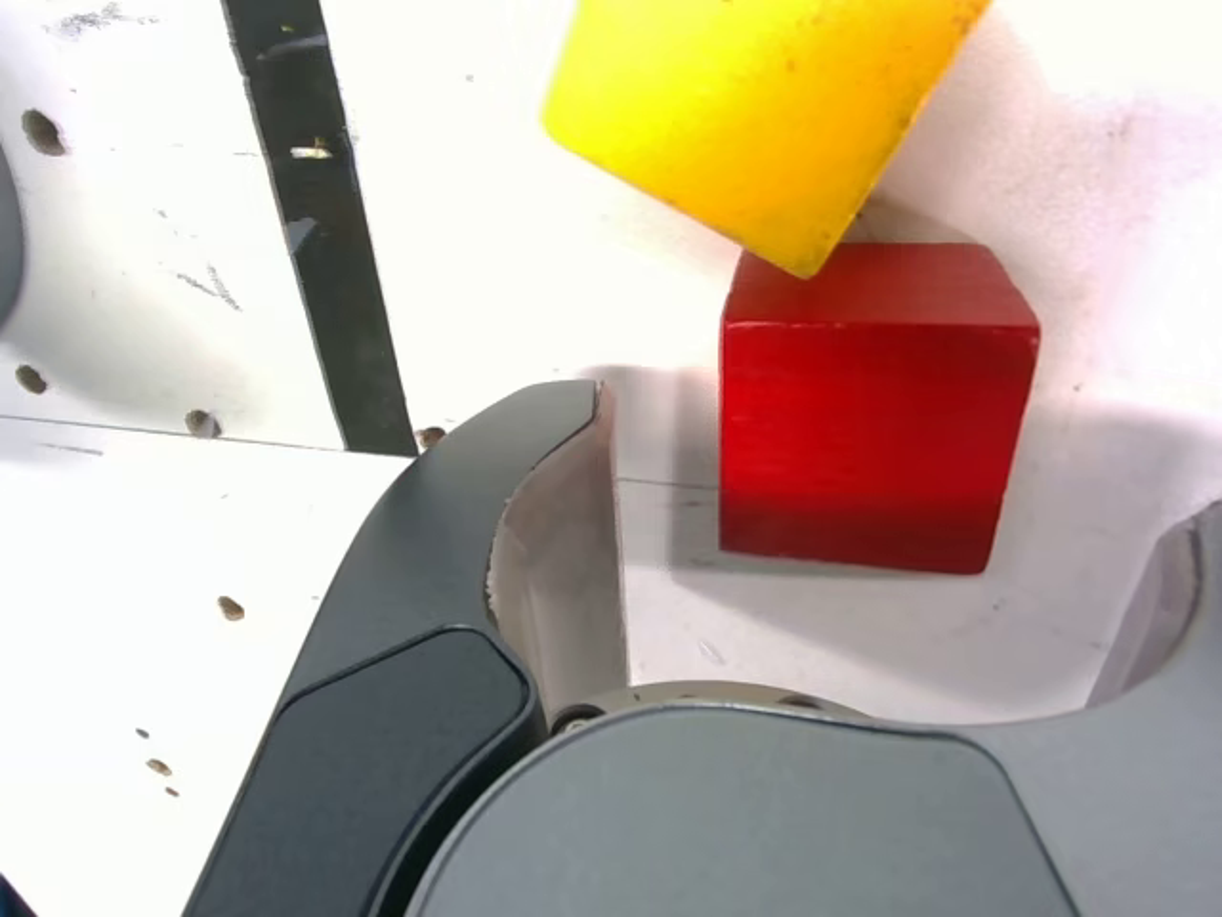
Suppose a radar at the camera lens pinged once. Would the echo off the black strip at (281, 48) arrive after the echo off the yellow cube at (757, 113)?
Yes.
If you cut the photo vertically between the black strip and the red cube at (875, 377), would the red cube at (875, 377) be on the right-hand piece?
Yes.
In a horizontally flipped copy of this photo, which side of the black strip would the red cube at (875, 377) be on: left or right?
Left.
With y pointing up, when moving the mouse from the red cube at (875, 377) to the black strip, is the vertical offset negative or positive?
Positive.
